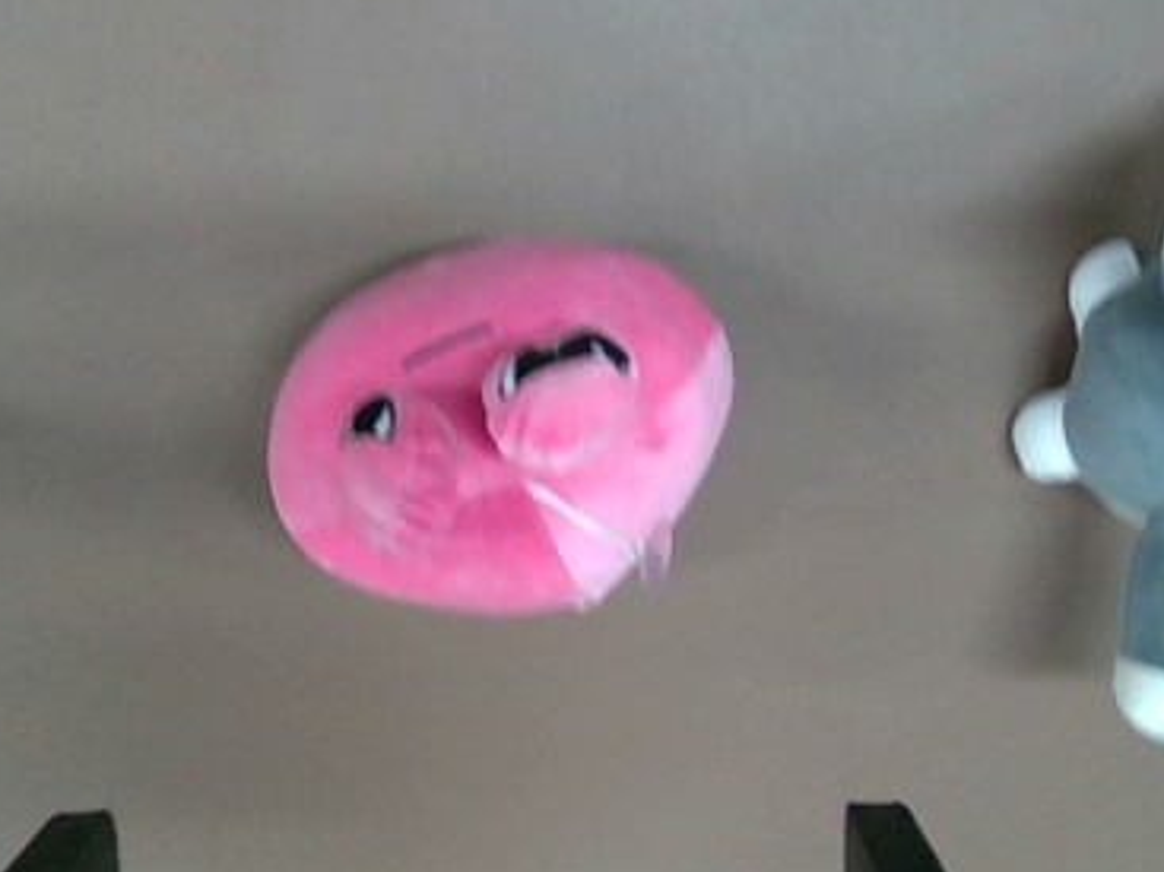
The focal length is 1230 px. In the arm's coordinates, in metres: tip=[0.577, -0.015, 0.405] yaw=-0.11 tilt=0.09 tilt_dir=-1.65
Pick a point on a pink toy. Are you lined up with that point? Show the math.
Pink toy: at (499, 423)
Spot straight below the gripper: (521, 425)
Gap right in the image: about -0.007 m
Gap up in the image: about -0.001 m
Image right, in the arm's axes = (cos(yaw), sin(yaw)) = (cos(-0.11), sin(-0.11)) = (0.994, -0.110)
Image up, in the arm's axes = (-sin(yaw), cos(yaw)) = (0.110, 0.994)
Move = gap right * image right + gap up * image up = -0.007 * (0.994, -0.110) + (-0.001) * (0.110, 0.994) = (-0.007, 0.000) m
New position = tip + move = (0.577, -0.015) + (-0.007, 0.000) = (0.570, -0.015) m
Length of the move = sqrt((-0.007)^2 + 0.000^2) = 0.007 m
Lined up (within 0.02 m)? 0.007 < 0.02, so yes
